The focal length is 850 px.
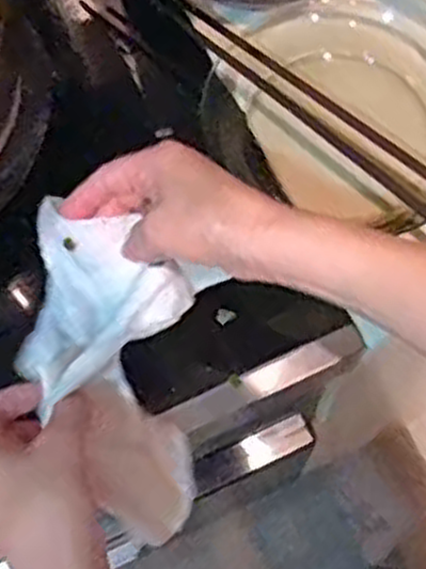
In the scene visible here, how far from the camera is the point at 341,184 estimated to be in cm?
58.0

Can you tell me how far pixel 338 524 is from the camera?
126.6 centimetres

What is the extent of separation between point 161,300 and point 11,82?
17.7cm

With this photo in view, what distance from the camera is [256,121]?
0.60 metres

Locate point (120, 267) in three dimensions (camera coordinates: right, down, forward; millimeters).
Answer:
(-54, -10, 505)

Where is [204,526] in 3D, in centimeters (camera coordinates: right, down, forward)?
(-1.1, 34.5, 124.4)

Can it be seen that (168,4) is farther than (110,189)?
Yes

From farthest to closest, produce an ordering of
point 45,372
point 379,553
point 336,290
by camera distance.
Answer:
point 379,553, point 45,372, point 336,290

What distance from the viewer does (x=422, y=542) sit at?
4.134ft

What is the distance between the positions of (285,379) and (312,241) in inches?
6.17

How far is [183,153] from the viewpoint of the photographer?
45.5 centimetres

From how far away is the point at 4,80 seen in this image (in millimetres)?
542

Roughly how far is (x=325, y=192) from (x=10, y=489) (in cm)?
29.1

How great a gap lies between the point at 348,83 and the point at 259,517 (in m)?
0.81

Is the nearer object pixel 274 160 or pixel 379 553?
pixel 274 160

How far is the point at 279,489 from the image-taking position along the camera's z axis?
1.27 m

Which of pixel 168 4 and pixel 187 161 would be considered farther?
pixel 168 4

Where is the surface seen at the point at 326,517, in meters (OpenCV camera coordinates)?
(0.168, 0.342, 1.270)

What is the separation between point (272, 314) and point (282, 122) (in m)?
0.14

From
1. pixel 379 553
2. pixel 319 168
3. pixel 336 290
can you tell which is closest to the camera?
pixel 336 290

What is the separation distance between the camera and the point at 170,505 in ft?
1.59

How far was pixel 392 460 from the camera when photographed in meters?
1.28

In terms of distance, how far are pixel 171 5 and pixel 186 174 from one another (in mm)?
220
